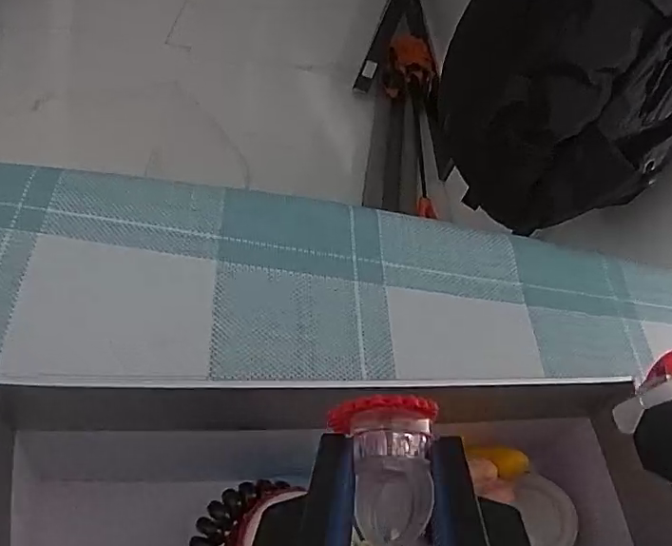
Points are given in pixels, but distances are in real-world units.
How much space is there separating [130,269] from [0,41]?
1017mm

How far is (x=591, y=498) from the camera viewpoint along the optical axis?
17.6 centimetres

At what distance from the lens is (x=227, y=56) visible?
108.2 centimetres

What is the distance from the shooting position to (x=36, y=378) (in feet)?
0.377

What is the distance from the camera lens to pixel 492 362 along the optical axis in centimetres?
23.8

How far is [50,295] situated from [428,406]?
14.9 cm

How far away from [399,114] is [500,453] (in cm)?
95.4

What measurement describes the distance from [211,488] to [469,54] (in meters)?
0.499

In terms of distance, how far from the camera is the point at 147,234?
22.8 cm

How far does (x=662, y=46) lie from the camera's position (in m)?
0.360

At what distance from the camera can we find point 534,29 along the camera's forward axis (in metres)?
0.433

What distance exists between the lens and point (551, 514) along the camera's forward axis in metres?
0.175

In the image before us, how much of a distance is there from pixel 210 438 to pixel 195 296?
0.269 feet

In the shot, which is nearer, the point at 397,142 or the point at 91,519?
the point at 91,519

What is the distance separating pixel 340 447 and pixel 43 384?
6.6 centimetres

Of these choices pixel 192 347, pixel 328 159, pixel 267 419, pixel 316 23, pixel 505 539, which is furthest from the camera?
pixel 316 23

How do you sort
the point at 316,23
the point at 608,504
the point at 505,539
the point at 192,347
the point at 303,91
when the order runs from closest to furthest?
the point at 505,539
the point at 608,504
the point at 192,347
the point at 303,91
the point at 316,23

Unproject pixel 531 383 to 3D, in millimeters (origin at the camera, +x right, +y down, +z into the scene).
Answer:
(54, 30, 154)

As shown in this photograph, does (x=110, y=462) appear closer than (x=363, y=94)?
Yes

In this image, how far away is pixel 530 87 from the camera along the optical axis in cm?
45.2

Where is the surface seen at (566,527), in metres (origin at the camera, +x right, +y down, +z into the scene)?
(0.076, 0.084, 0.171)

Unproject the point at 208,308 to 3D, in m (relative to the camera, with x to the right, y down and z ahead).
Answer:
(-0.048, 0.013, 0.215)

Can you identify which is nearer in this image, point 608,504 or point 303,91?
point 608,504
